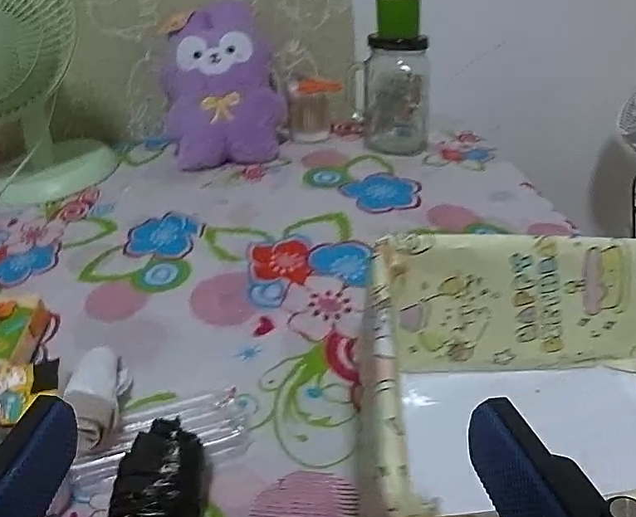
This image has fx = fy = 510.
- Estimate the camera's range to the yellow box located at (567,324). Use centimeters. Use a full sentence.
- The depth of the yellow box located at (567,324) is 25.9 cm.
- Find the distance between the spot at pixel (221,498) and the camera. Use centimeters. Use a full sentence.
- The estimated depth of the spot at pixel (221,498) from the camera is 23.0 cm.
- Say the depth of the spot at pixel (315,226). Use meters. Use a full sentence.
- The spot at pixel (315,226) sits 0.456 m from the camera.
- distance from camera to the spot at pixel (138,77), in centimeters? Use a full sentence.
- The z-distance from the camera to the spot at pixel (138,77) is 64.3 cm.
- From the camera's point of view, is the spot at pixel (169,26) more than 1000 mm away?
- No
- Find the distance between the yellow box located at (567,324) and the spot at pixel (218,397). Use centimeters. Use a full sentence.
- As the crow flies, the yellow box located at (567,324) to the spot at pixel (218,397) is 20.4 cm.
